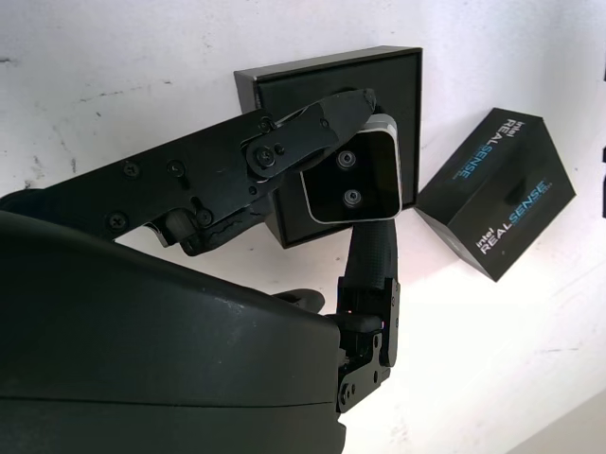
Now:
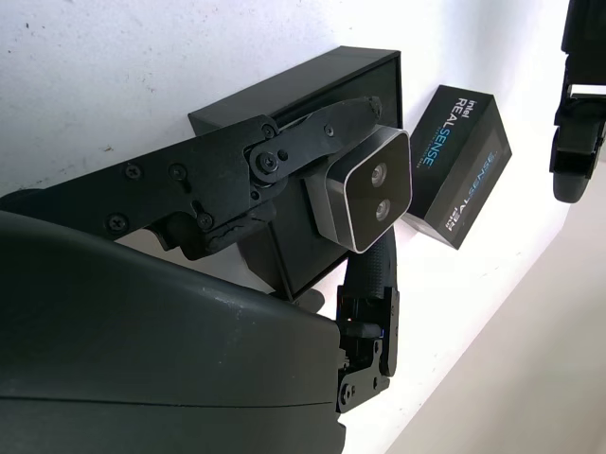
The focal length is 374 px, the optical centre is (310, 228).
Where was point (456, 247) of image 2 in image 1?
[495, 278]
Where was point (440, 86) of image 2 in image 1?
[494, 109]
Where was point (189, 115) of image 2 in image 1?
[235, 73]
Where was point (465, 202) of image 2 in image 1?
[505, 228]
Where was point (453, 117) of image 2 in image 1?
[498, 136]
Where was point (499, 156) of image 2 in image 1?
[554, 189]
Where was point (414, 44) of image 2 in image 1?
[466, 64]
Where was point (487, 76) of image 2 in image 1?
[559, 113]
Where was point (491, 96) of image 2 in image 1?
[540, 119]
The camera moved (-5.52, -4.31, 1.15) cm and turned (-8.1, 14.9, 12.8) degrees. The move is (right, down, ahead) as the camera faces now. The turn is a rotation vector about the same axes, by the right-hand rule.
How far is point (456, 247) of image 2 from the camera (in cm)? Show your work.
Match in image 1: (495, 278)
Lens distortion: small
With the camera's turn undone = (495, 278) rotated by (8.1, -14.9, -12.8) degrees = (386, 195)
Parallax in x = 386 − 456 = -70 px
Pixels from centre = 386 − 310 = 76 px
Depth = (focal length × move right − pixels from centre × move ahead) ÷ parallax = (374 × (-5.52) − 76 × 1.15) ÷ (-70) = (-2064.48 − 87.4) ÷ (-70) = -2151.88 ÷ (-70) = 30.7 cm
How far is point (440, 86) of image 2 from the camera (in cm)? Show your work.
Match in image 1: (494, 109)
Lens distortion: small
With the camera's turn undone = (494, 109) rotated by (8.1, -14.9, -12.8) degrees = (358, 33)
Parallax in x = 358 − 440 = -82 px
Pixels from centre = 358 − 310 = 48 px
Depth = (focal length × move right − pixels from centre × move ahead) ÷ parallax = (374 × (-5.52) − 48 × 1.15) ÷ (-82) = (-2064.48 − 55.2) ÷ (-82) = -2119.68 ÷ (-82) = 25.8 cm
